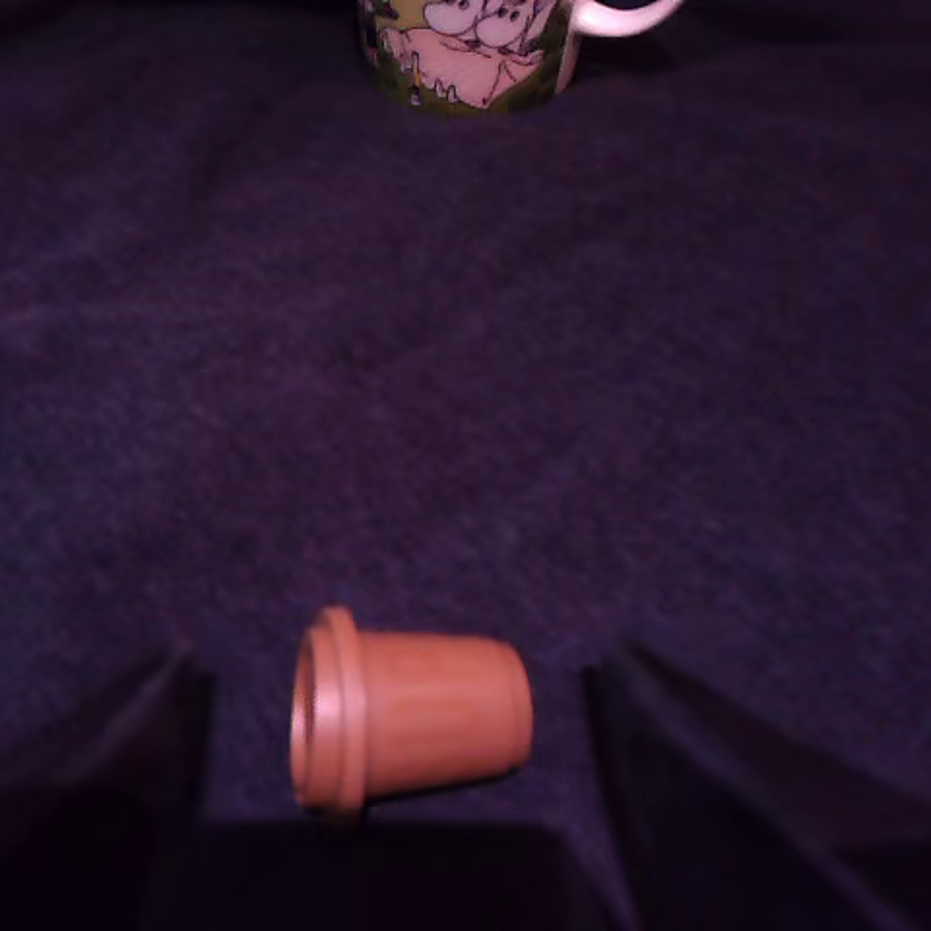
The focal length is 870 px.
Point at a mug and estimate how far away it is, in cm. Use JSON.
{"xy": [445, 57], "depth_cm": 26.6}
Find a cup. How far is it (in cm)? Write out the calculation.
Pixel: (398, 712)
Opposite edges: (293, 711), (532, 711)
Span in pixels = 532 - 293 = 239 px
Actual span ~ 3.7 cm
Depth = focal length * actual span / span in pixels = 870 * 3.7 / 239 = 13.5 cm
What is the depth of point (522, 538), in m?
0.17
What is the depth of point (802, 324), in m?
0.20
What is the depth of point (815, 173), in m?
0.24
